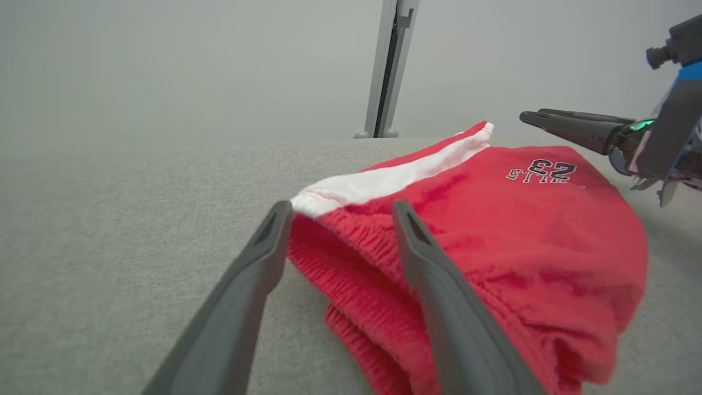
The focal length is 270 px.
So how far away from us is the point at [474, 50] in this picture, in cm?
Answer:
63.1
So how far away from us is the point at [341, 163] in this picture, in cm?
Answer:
28.2
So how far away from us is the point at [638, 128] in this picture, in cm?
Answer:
19.9
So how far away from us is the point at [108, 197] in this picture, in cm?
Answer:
20.5
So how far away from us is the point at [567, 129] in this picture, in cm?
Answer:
23.8
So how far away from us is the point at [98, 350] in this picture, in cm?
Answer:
11.7
